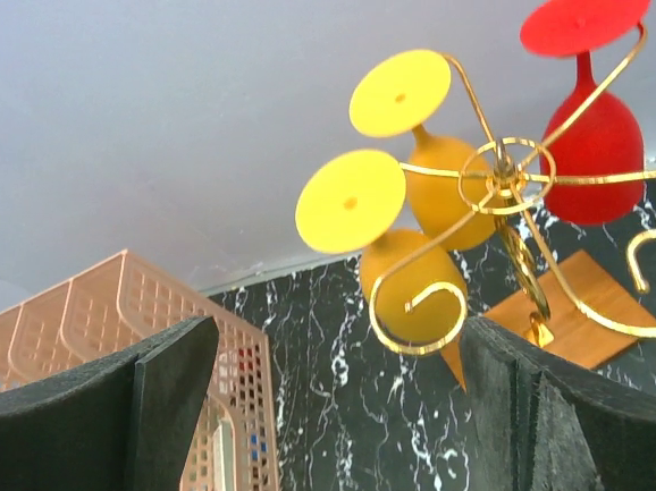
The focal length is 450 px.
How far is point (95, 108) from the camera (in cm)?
50.9
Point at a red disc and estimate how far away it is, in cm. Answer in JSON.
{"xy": [568, 26], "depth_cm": 28.7}
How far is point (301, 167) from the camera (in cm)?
59.1
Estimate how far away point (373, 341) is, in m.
0.62
